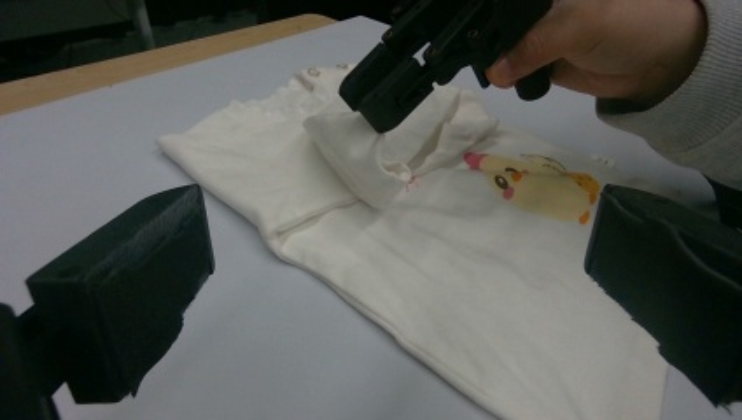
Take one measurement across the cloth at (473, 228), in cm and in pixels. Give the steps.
True size ≈ 35.3 cm
Edges: (284, 88), (666, 372)
Size in the image = √((666 − 284)² + (372 − 88)²) = 476 px
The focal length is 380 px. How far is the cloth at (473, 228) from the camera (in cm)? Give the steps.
Distance from the camera = focal length × true size / size in the image = 380 × 35.3 / 476 = 28.2 cm
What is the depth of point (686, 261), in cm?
6.1
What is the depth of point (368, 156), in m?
0.228
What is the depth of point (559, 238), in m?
0.262
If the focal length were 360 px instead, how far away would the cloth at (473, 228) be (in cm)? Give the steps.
Distance from the camera = focal length × true size / size in the image = 360 × 35.3 / 476 = 26.7 cm
